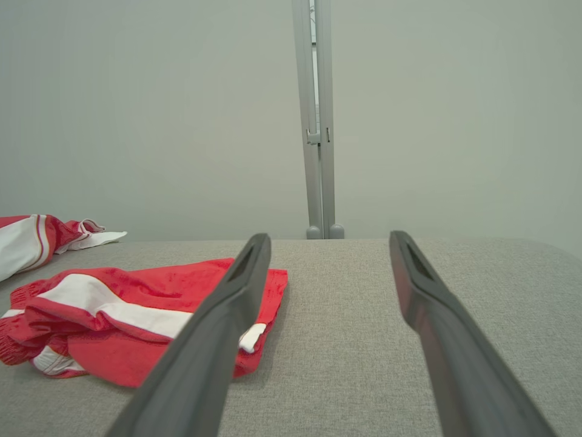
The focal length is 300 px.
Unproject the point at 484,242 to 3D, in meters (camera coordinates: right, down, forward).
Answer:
(0.318, 0.040, 0.461)

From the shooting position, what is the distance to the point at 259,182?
31.46 inches

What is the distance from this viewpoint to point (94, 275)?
1.005 feet

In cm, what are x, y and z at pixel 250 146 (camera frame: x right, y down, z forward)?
(-10.0, -18.0, 76.2)

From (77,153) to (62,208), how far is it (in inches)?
7.49

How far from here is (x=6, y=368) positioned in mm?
308

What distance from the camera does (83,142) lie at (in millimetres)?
818

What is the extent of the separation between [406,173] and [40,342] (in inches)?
28.82

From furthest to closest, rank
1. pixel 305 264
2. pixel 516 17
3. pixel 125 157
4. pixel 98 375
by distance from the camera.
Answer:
pixel 125 157 > pixel 516 17 > pixel 305 264 > pixel 98 375

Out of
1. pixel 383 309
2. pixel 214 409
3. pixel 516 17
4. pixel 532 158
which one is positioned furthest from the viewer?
pixel 532 158

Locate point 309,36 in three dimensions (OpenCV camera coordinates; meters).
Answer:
(0.041, -0.397, 0.643)

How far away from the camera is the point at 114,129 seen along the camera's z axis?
0.790 m

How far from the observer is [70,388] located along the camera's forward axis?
0.280 metres

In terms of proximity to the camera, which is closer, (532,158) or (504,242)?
(504,242)

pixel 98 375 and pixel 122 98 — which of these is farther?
pixel 122 98

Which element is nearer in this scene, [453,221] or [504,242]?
[504,242]

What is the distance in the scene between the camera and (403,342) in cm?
28.6

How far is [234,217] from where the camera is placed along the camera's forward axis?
85.4 cm

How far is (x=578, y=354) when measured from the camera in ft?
0.823

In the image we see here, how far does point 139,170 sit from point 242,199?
28.4cm

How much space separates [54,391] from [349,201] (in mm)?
669

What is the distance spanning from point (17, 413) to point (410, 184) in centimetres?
77.7

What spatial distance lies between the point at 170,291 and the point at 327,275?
188 millimetres
